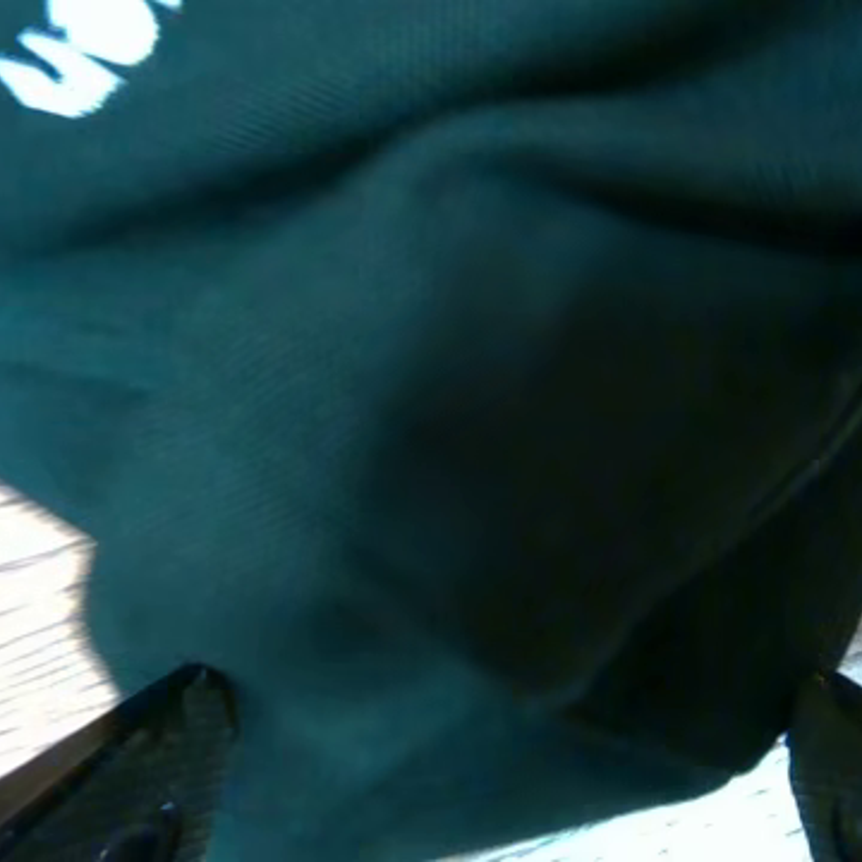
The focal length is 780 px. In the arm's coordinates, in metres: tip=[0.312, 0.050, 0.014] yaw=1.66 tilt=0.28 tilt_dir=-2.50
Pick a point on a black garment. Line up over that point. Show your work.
Black garment: pixel (460, 319)
Spot straight below the gripper: (509, 694)
Gap right in the image ≈ -0.006 m
Gap up in the image ≈ 0.048 m
Image right, in the arm's axes = (cos(yaw), sin(yaw)) = (cos(1.66), sin(1.66)) = (-0.089, 0.996)
Image up, in the arm's axes = (-sin(yaw), cos(yaw)) = (-0.996, -0.089)
Move = gap right * image right + gap up * image up = -0.006 * (-0.089, 0.996) + 0.048 * (-0.996, -0.089) = (-0.047, -0.010) m
New position = tip + move = (0.312, 0.050) + (-0.047, -0.010) = (0.265, 0.040) m
Length of the move = sqrt((-0.047)^2 + (-0.010)^2) = 0.048 m
Lined up to begin with (within 0.02 m)? 0.048 >= 0.02, so no
